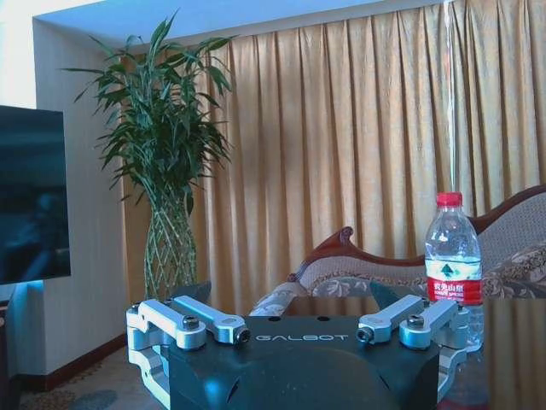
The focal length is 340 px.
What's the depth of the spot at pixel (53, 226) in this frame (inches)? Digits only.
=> 72.6
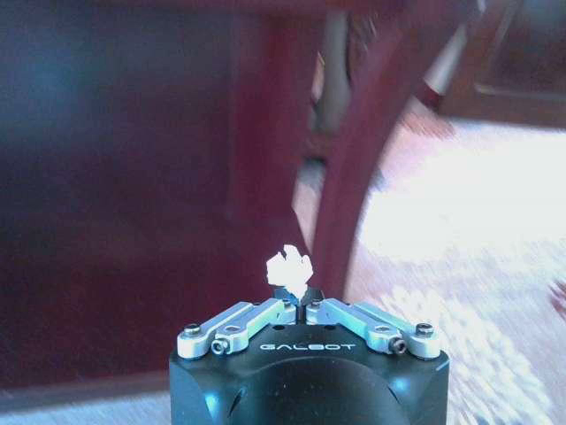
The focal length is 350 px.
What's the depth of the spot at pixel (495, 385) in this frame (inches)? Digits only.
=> 28.1
